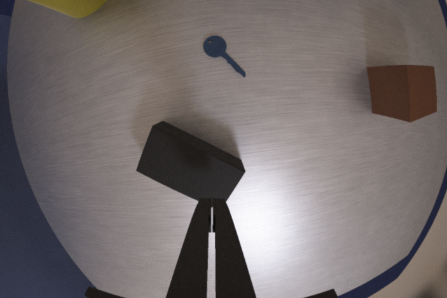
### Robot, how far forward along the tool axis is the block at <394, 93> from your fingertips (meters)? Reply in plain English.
The along-axis distance from the fingertips to the block at <394, 93> works out to 0.013 m.

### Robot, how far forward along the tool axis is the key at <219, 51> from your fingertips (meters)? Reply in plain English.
The along-axis distance from the fingertips to the key at <219, 51> works out to 0.058 m.

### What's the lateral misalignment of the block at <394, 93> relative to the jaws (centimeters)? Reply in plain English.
The off-center distance of the block at <394, 93> from the gripper centerline is 20.1 cm right.

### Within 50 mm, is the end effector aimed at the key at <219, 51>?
no

